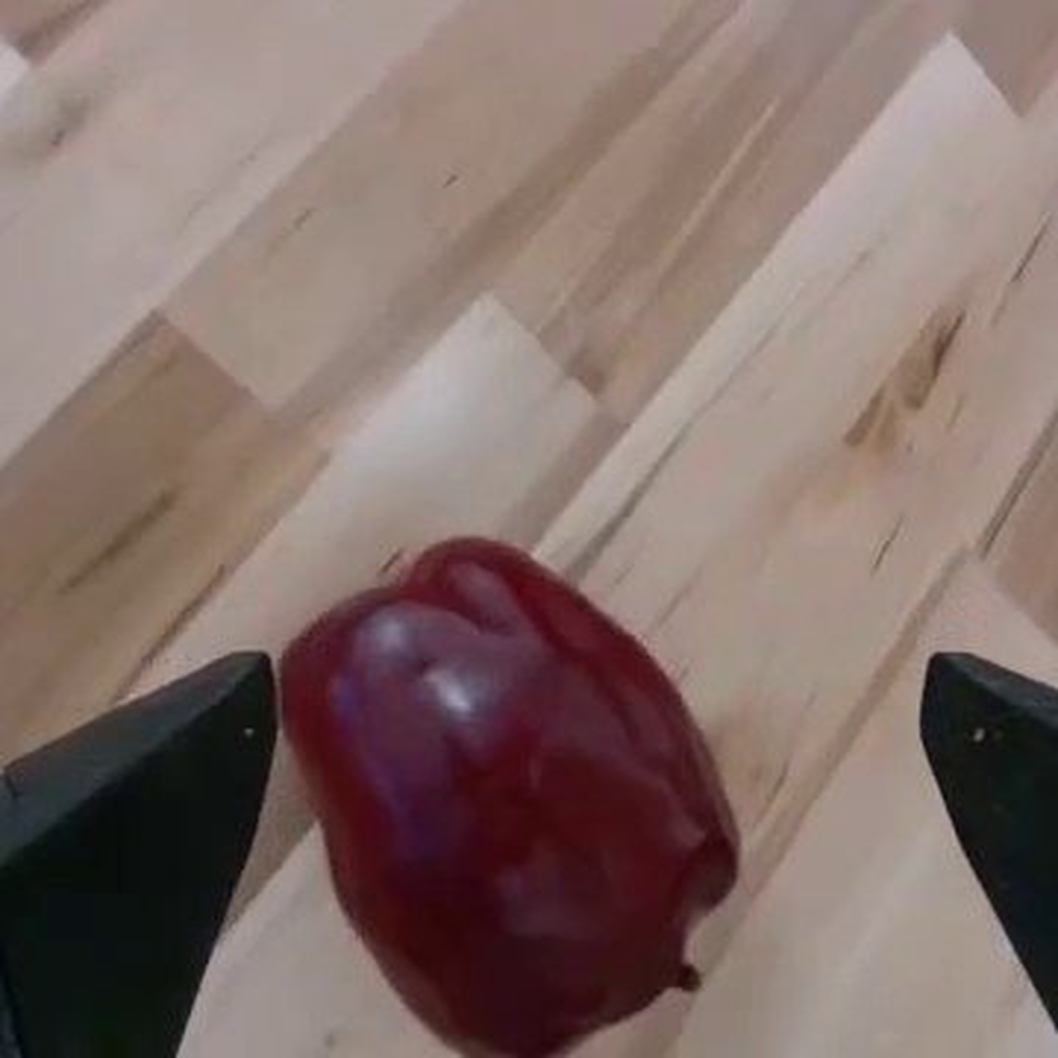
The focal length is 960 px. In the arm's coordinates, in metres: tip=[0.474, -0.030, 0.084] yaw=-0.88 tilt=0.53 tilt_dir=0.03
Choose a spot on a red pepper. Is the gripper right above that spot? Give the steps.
Red pepper: pixel (495, 736)
Spot straight below the gripper: (500, 675)
Offset right in the image ≈ -0.001 m
Offset up in the image ≈ -0.009 m
Image right, in the arm's axes = (cos(yaw), sin(yaw)) = (cos(-0.88), sin(-0.88)) = (0.637, -0.771)
Image up, in the arm's axes = (-sin(yaw), cos(yaw)) = (0.771, 0.637)
Move = offset right * image right + offset up * image up = -0.001 * (0.637, -0.771) + (-0.009) * (0.771, 0.637) = (-0.008, -0.005) m
New position = tip + move = (0.474, -0.030) + (-0.008, -0.005) = (0.466, -0.035) m
Distance to move = sqrt((-0.008)^2 + (-0.005)^2) = 0.009 m
Lined up (within 0.02 m)? 0.009 < 0.02, so yes
